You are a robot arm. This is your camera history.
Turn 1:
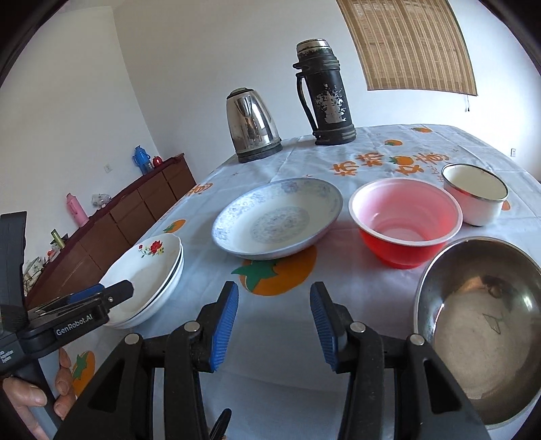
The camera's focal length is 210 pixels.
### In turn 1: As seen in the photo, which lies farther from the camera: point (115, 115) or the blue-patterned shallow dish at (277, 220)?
point (115, 115)

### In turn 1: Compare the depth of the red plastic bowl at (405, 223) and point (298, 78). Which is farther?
point (298, 78)

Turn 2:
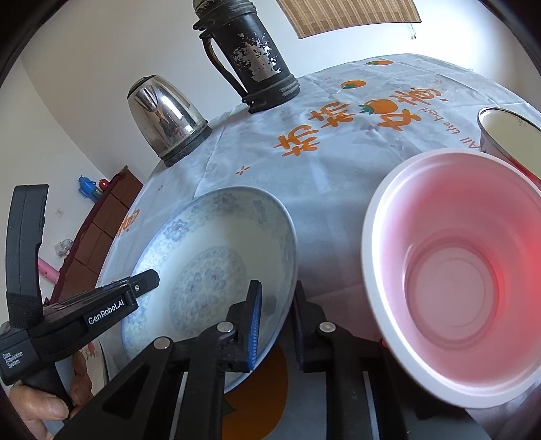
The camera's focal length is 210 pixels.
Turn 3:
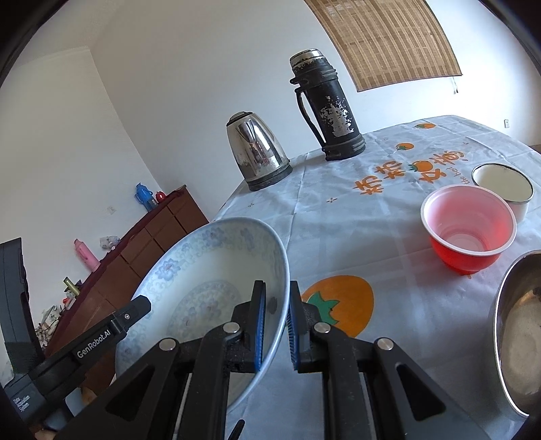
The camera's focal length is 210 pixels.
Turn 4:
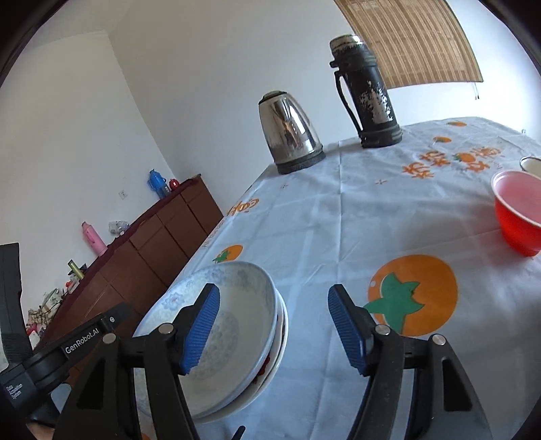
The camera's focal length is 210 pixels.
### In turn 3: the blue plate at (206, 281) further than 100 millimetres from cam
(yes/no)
yes

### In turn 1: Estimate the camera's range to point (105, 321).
108 millimetres

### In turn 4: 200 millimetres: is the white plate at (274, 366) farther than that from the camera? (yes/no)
no

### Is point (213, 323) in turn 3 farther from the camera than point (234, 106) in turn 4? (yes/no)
no

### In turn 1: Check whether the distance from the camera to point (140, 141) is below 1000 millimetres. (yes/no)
no

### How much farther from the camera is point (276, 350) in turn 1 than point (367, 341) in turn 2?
81 millimetres

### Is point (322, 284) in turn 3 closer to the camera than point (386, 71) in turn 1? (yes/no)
yes

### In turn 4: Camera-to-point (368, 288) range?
178 millimetres

